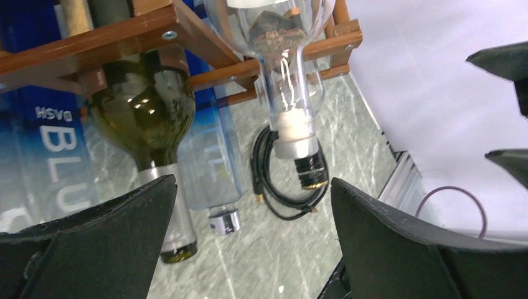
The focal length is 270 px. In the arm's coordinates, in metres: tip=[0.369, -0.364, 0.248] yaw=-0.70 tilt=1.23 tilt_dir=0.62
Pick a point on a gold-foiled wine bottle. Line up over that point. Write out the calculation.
Gold-foiled wine bottle: pixel (140, 96)
Where the gripper would land: (151, 203)
Error right in the image ≈ -0.055 m
Error up in the image ≈ 0.056 m
Image right, in the arm's axes = (cos(yaw), sin(yaw)) = (cos(-0.70), sin(-0.70)) = (0.765, -0.644)
Image up, in the arm's axes = (-sin(yaw), cos(yaw)) = (0.644, 0.765)
Move = error right × image right + error up × image up = -0.055 × (0.765, -0.644) + 0.056 × (0.644, 0.765) = (-0.006, 0.078) m
New position = tip + move = (0.369, -0.364) + (-0.006, 0.078) = (0.363, -0.286) m
Length of the move = √((-0.006)² + 0.078²) = 0.078 m
Lined up already (within 0.02 m)? 0.078 ≥ 0.02, so no
